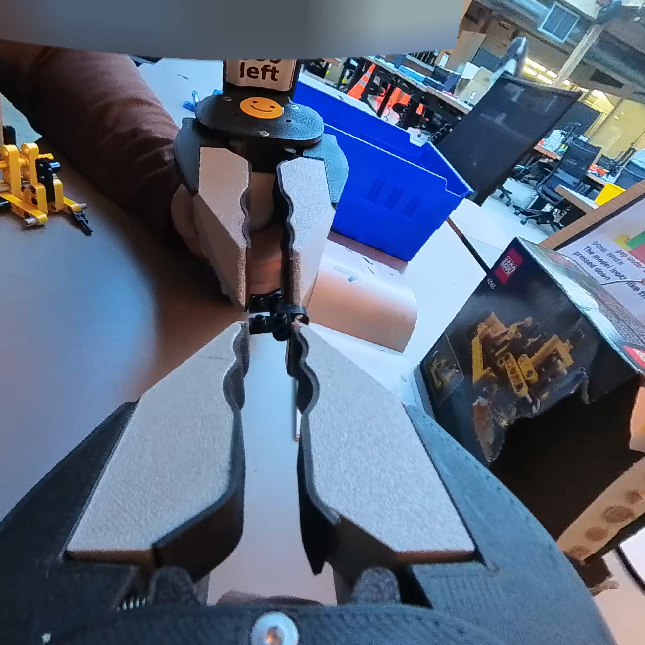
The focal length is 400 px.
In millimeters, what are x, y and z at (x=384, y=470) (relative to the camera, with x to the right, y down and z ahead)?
(11, 29, 77)

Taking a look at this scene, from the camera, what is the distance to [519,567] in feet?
0.206

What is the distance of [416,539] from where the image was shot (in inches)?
2.55

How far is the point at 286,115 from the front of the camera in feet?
0.807

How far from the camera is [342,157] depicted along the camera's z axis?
237 mm

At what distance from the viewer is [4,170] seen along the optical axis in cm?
26.5

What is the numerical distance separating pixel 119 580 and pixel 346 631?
0.033 metres

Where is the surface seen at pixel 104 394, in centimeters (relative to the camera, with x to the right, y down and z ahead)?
(-11.6, 3.8, 19.3)

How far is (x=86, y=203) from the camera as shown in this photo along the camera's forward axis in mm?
321

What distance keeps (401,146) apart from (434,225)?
202 mm

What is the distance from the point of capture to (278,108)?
0.818ft

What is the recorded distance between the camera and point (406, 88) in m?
4.822

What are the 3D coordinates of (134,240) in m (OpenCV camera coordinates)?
(-0.154, -0.065, 0.312)

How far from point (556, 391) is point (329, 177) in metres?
0.157

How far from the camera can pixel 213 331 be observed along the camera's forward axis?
0.887 ft
